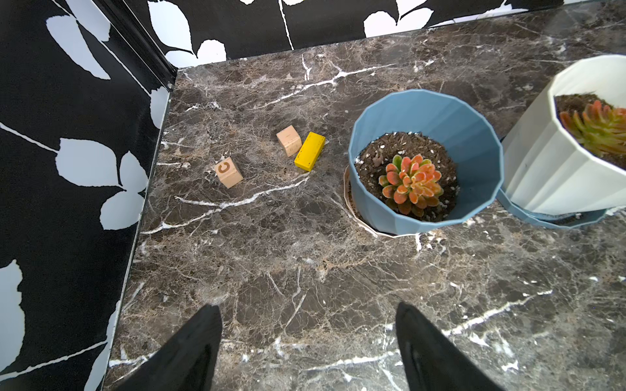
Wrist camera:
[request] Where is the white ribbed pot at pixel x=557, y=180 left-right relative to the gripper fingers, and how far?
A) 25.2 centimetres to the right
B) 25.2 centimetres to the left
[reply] A) 25.2 centimetres to the right
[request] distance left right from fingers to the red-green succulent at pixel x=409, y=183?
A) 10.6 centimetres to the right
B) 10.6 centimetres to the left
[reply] A) 10.6 centimetres to the right
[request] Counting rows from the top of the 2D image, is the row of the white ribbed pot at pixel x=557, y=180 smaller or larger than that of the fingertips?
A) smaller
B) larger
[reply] A) smaller
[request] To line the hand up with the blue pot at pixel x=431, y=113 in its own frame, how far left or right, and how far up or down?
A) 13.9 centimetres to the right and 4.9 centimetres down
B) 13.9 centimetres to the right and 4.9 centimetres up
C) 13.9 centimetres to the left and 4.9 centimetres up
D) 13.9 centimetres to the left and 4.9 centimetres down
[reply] B) 13.9 centimetres to the right and 4.9 centimetres up
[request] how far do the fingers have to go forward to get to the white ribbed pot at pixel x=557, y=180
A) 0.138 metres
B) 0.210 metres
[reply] A) 0.138 metres
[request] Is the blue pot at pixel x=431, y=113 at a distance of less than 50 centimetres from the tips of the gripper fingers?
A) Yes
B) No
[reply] A) Yes
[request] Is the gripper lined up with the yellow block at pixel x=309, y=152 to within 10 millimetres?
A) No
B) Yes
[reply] A) No
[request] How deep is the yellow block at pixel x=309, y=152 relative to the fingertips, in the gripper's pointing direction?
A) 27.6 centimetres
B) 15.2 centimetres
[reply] A) 27.6 centimetres
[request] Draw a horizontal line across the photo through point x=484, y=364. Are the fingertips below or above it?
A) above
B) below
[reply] A) above
